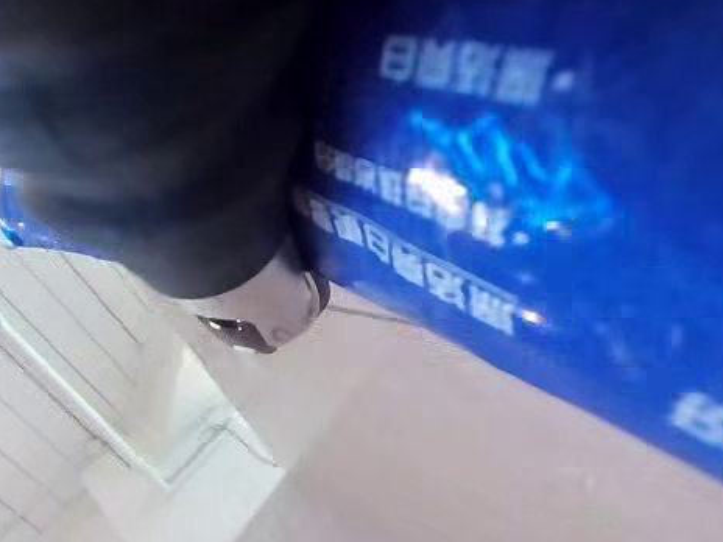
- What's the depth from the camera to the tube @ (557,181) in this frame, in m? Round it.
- It's roughly 0.05 metres from the lens.
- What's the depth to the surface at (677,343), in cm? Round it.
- It's 5 centimetres away.
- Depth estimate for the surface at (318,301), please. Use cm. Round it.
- Its depth is about 10 centimetres.
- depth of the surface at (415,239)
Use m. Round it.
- Close to 0.07 metres.
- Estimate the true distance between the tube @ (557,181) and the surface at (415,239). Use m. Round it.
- Looks like 0.02 metres.
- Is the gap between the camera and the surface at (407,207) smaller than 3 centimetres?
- no
